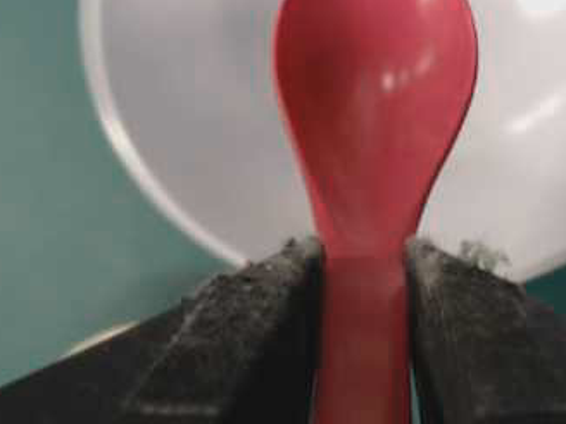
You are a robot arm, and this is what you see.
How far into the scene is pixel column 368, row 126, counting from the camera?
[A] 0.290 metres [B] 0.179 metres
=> B
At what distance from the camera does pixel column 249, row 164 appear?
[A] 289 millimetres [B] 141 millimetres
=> A
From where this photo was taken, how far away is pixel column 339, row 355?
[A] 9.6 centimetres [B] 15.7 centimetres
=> B
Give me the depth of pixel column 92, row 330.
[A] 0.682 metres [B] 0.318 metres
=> B
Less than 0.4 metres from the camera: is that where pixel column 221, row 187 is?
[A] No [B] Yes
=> B
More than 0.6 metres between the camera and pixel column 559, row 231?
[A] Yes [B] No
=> B
